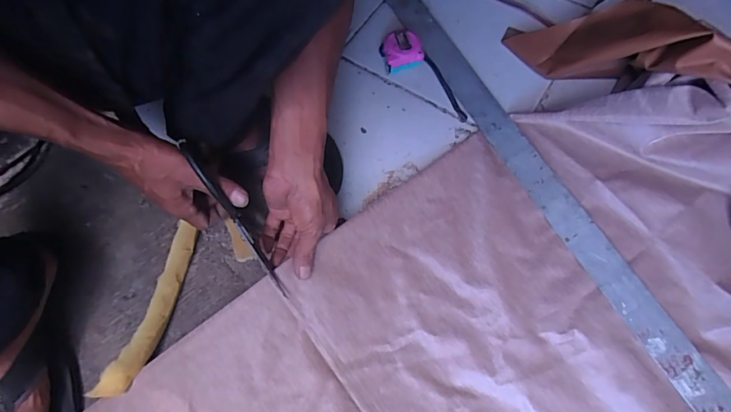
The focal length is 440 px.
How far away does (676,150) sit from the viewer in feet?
1.814

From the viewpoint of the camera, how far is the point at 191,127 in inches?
18.52

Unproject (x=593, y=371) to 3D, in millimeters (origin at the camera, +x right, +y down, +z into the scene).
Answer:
(257, 186, 489)

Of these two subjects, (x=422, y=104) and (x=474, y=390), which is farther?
(x=422, y=104)

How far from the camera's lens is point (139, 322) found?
1.694 feet

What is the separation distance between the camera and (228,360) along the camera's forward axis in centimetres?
48.7

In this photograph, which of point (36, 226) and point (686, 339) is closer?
point (686, 339)

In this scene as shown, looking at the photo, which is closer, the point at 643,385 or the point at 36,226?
the point at 643,385

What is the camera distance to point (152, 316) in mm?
507

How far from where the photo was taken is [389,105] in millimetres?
623

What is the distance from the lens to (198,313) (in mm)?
526

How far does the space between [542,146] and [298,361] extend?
41.9 centimetres

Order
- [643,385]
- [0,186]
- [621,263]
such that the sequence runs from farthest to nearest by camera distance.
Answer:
[0,186], [621,263], [643,385]

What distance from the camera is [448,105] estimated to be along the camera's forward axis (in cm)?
62.4

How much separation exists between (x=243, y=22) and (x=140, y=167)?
8.06 inches

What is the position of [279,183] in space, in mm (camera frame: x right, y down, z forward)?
(-92, -24, 465)

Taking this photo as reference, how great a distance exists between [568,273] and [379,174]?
266mm

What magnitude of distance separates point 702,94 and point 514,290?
29.8 centimetres

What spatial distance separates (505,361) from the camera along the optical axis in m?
0.496

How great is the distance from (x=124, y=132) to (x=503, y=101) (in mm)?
487

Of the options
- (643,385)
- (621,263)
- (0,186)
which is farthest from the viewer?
(0,186)

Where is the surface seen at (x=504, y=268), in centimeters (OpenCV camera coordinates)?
(16.9, 7.5, 52.7)

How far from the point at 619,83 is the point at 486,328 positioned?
0.401 m
